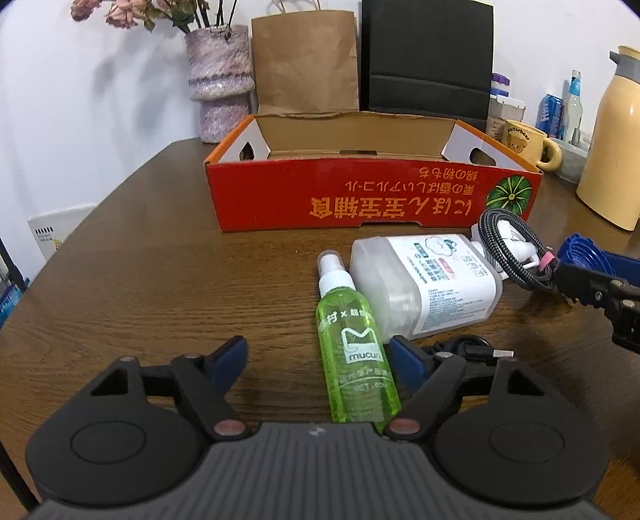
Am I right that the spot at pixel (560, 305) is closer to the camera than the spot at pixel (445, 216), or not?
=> yes
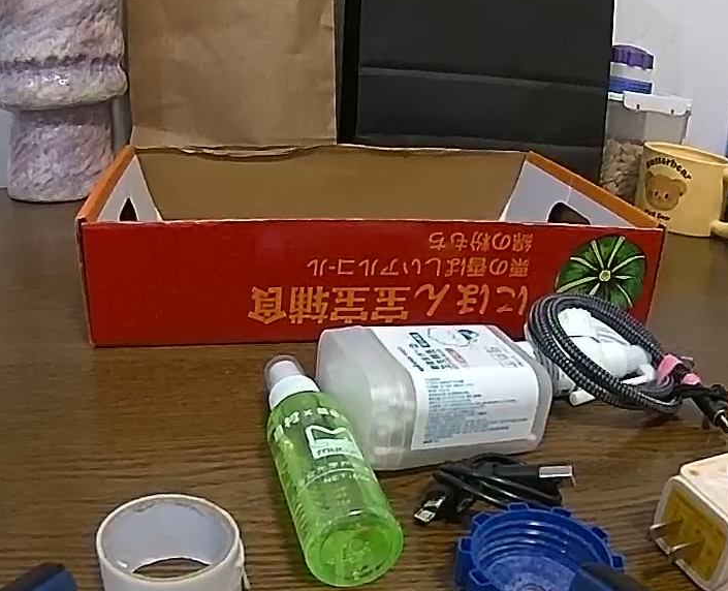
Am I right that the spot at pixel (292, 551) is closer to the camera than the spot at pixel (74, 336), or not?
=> yes
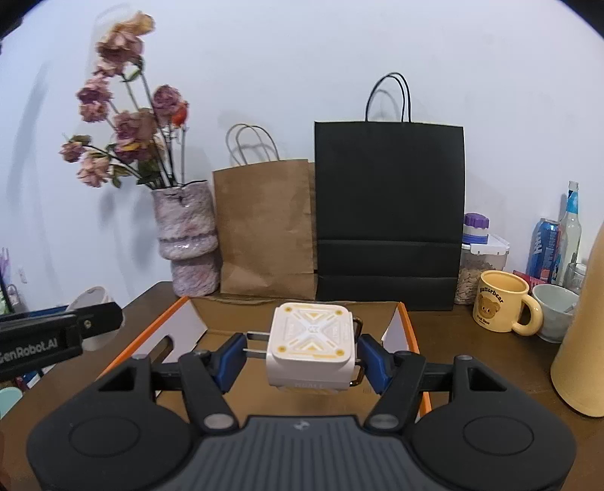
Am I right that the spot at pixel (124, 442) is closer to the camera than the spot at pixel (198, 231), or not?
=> yes
